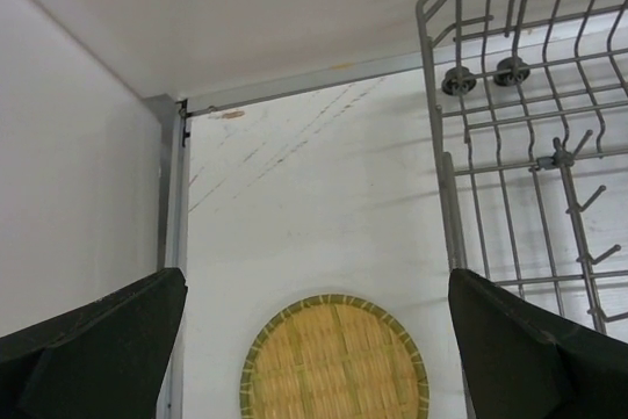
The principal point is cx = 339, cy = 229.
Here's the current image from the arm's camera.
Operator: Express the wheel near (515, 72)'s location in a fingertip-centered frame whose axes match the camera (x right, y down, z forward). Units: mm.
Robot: 182, -172, 300
